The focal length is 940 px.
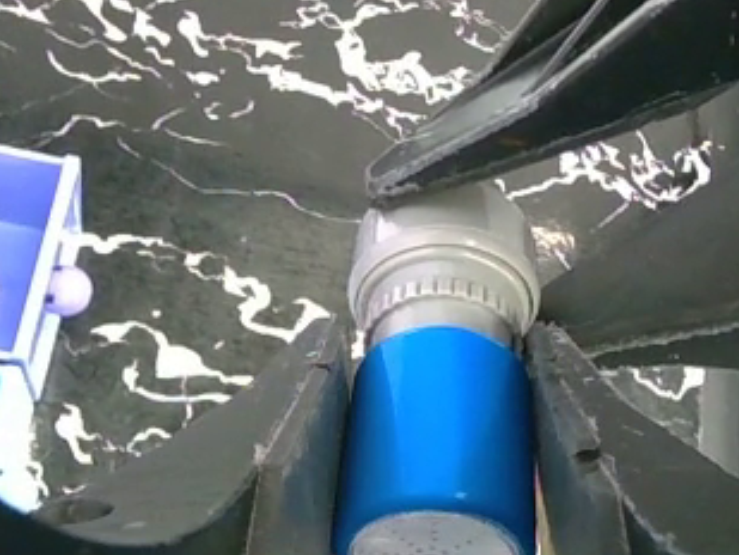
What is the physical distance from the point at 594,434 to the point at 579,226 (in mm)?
387

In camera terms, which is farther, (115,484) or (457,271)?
(457,271)

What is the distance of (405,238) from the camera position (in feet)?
0.494

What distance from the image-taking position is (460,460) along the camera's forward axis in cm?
11.9

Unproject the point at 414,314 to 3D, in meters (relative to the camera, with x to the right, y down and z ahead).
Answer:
(0.007, 0.005, 0.141)

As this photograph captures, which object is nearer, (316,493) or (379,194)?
(316,493)

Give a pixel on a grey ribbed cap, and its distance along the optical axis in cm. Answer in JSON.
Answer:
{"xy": [443, 257], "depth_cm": 14.8}

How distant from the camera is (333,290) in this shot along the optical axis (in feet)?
1.409

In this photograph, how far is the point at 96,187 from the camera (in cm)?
41.5

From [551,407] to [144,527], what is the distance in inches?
2.24

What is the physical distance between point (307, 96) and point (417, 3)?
85mm

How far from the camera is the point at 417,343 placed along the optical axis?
135mm

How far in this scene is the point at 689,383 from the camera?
46.5 cm

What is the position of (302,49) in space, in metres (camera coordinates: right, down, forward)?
(-0.032, -0.113, 0.458)

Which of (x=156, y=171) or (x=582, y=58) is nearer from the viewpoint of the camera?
(x=582, y=58)

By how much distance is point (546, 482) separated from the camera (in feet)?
0.415

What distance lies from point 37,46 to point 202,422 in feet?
1.201

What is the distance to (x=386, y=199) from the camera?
0.521 ft
